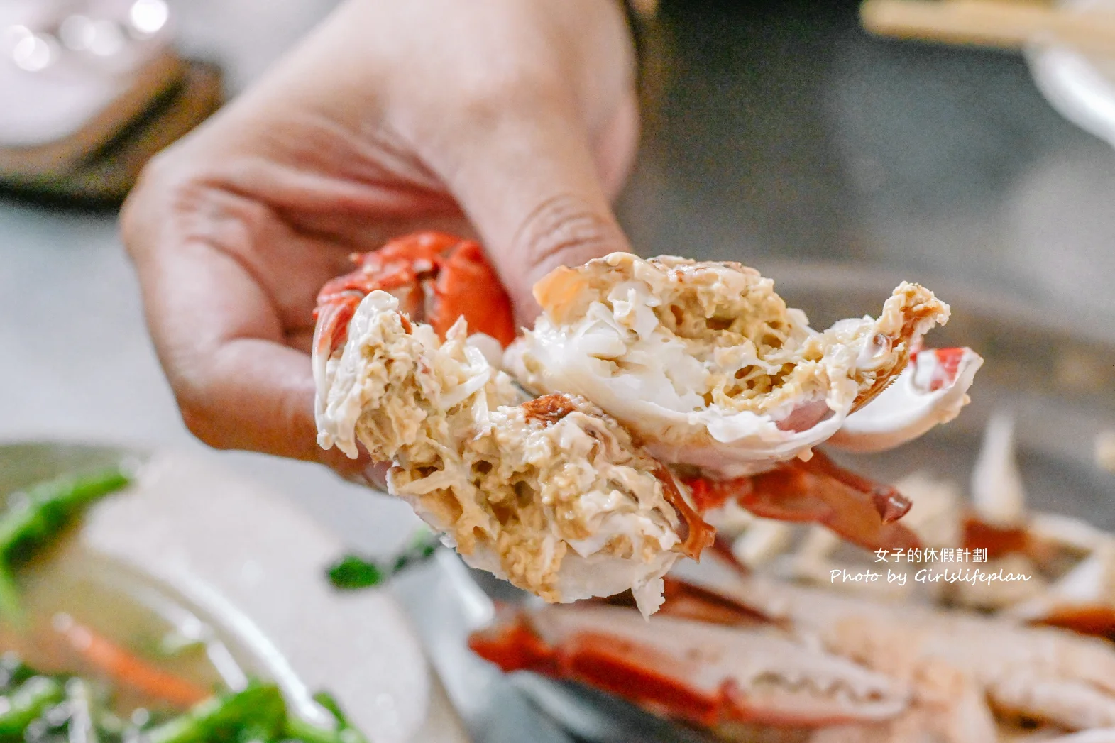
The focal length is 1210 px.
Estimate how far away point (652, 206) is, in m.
0.335
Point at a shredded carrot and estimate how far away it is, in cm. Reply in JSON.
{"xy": [128, 666], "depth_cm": 24.4}
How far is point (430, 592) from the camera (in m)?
0.253
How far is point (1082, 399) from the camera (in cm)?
28.3
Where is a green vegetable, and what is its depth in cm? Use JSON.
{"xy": [379, 571], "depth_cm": 24.8}
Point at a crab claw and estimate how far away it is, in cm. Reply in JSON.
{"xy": [690, 667], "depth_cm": 22.7}
